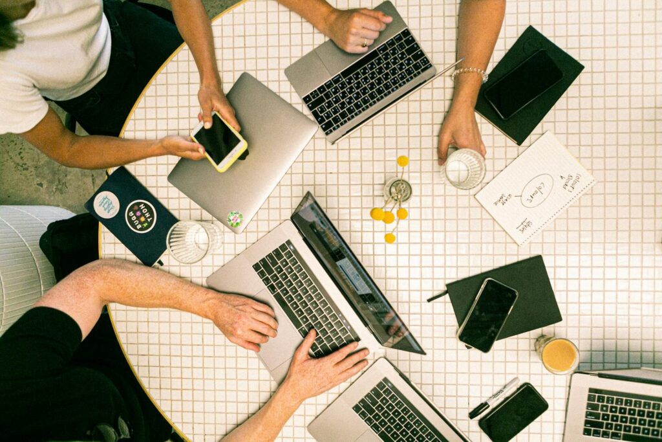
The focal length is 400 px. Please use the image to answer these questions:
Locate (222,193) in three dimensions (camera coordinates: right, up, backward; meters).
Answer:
(-0.31, 0.08, -1.14)

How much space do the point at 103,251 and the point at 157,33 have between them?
754 millimetres

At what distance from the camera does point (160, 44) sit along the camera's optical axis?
136 centimetres

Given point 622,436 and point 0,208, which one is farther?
point 0,208

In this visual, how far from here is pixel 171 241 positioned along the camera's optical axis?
1150 mm

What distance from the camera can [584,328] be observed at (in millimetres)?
1082

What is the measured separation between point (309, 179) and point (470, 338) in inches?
24.4

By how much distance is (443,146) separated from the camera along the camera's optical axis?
1081 mm

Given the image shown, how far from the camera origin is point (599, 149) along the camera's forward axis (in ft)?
3.54

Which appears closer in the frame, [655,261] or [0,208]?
[655,261]

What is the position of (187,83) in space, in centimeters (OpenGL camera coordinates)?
(-43, 41, -119)

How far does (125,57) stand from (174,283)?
0.76 meters

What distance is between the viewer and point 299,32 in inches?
45.6

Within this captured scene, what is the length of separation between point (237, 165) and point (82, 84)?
1.88ft

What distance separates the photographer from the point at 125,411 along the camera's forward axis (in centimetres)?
109

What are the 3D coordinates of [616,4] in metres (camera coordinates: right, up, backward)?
(0.76, 0.58, -1.07)

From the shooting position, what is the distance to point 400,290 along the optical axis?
1127mm

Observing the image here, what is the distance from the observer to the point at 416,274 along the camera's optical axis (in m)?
1.12

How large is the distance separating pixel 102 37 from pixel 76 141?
0.32 meters

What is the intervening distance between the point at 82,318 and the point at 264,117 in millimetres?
757
